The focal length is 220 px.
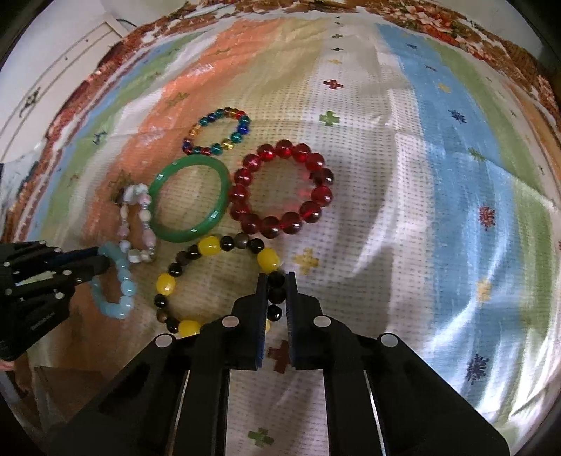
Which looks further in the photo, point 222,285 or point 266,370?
point 222,285

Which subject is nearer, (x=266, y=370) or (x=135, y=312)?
(x=266, y=370)

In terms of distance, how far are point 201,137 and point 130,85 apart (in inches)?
13.12

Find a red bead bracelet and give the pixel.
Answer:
(280,186)

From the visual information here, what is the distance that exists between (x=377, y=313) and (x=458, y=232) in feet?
0.271

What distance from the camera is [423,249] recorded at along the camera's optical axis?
0.113 meters

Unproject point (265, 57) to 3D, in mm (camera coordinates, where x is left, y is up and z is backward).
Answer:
(19, 230, -220)

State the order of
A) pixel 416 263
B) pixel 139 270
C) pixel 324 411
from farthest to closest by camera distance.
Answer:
pixel 139 270
pixel 416 263
pixel 324 411

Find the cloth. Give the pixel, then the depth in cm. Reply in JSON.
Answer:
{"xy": [438, 175], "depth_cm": 12.6}

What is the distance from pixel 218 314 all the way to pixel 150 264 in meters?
0.066

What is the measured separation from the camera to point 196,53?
27.2cm

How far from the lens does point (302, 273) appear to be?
0.120m

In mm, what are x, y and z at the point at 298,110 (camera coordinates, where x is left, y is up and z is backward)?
(-16, 102, -164)

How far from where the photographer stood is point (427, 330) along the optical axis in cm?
9.4

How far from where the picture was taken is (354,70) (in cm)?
18.1

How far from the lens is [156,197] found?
0.157 m

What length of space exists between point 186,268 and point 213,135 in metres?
0.116

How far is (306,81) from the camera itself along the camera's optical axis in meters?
0.180

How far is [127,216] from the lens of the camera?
15.6cm
